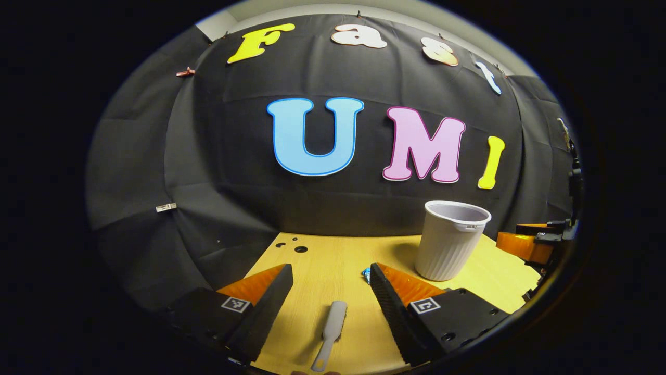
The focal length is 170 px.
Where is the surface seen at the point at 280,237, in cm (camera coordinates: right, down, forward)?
(-22.8, 23.6, 68.0)

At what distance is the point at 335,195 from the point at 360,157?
171 millimetres

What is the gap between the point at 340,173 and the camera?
1.786 feet

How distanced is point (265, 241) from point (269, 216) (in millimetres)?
152

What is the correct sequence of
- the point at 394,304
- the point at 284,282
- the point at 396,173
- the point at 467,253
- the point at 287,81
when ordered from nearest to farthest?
the point at 394,304 < the point at 284,282 < the point at 467,253 < the point at 287,81 < the point at 396,173

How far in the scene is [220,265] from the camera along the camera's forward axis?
489 mm

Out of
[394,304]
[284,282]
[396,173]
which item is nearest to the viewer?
[394,304]

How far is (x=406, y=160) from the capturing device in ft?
1.72

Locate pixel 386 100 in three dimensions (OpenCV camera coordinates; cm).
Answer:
(17.2, -32.7, 44.1)

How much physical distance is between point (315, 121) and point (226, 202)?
18.33 inches

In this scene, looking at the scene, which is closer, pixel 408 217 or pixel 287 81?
pixel 287 81

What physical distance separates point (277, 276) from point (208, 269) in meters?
0.60

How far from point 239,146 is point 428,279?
0.81 metres

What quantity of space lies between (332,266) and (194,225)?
521 millimetres

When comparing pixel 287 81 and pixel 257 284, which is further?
pixel 287 81

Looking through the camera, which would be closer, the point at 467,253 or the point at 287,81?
the point at 467,253

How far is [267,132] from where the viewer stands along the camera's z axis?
18.74 inches

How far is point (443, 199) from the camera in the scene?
0.57m

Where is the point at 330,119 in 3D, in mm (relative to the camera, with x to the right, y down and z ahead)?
(-7, -247, 466)

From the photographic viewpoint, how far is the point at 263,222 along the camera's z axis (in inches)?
24.39

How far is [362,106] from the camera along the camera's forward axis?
450 millimetres

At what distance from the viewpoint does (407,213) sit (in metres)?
0.62

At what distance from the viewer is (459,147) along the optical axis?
0.47 m
